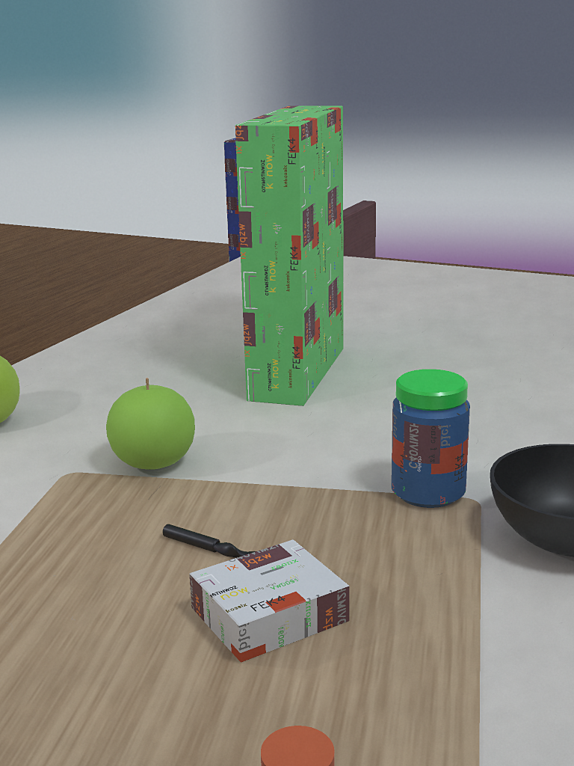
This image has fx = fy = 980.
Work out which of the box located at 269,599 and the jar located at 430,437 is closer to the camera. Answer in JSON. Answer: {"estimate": "box"}
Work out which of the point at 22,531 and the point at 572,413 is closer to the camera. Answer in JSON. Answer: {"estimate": "point at 22,531"}
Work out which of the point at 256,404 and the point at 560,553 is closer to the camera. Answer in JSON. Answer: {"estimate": "point at 560,553"}
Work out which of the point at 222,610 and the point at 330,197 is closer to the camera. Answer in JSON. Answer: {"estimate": "point at 222,610"}
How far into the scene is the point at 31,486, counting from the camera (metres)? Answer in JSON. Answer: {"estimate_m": 0.837}
